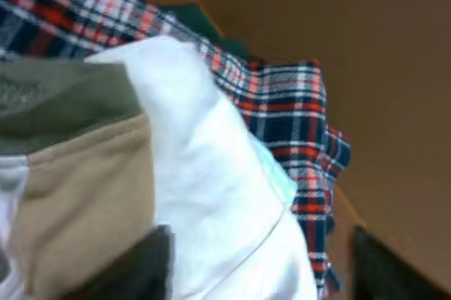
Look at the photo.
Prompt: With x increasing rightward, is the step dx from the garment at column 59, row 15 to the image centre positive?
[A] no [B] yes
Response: [B] yes

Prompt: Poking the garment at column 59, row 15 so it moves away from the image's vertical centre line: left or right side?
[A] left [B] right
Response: [B] right

